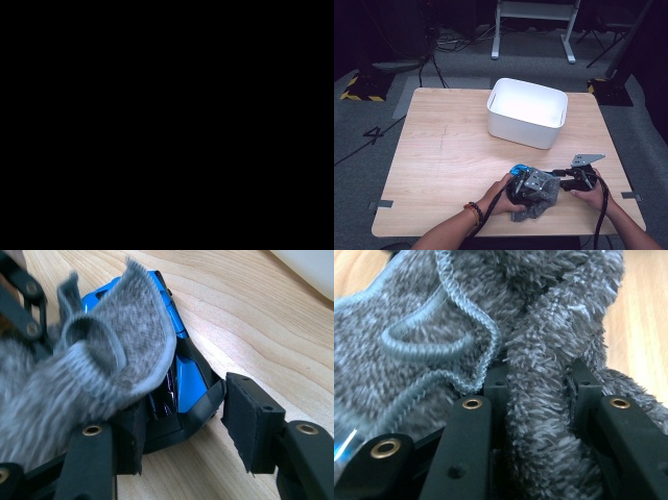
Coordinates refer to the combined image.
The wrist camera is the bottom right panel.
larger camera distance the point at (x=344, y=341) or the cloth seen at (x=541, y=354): the point at (x=344, y=341)
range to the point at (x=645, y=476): 4.6 centimetres
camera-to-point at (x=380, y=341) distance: 10.6 centimetres
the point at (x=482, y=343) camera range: 10.2 centimetres
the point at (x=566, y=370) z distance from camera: 8.8 centimetres
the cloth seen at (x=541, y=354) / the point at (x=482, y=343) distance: 2.9 centimetres
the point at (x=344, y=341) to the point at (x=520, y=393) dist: 8.8 centimetres
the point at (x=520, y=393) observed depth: 8.1 centimetres
